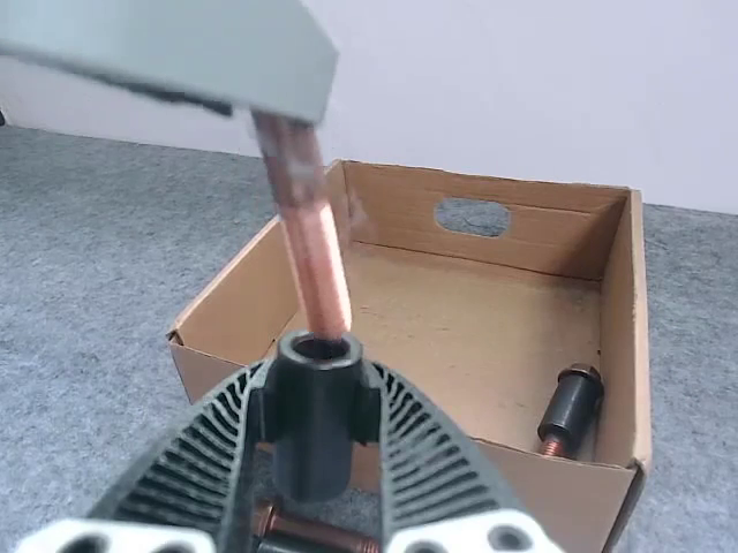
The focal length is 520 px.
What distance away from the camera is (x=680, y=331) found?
29.0 cm

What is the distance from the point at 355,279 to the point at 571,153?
0.679 ft

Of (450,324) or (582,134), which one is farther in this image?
(582,134)

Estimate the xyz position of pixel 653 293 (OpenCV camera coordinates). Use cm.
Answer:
(17.0, 1.0, 32.1)

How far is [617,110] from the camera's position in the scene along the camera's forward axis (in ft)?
1.259

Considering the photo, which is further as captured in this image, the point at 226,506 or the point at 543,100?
the point at 543,100

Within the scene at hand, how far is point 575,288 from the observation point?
32.5 centimetres

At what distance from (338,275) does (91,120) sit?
62.7 centimetres

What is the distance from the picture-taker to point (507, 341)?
28.7cm

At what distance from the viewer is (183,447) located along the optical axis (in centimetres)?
9.1

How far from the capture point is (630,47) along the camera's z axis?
359 millimetres

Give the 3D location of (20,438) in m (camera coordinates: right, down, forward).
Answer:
(-0.182, 0.083, 0.265)

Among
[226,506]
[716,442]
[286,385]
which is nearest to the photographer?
[226,506]

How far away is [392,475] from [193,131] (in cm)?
54.9

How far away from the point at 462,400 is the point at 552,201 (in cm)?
13.8

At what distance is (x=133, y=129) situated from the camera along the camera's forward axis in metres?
0.591

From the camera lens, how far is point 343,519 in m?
0.224

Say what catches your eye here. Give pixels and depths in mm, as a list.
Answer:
- black sleeve (311, 421): 110 mm
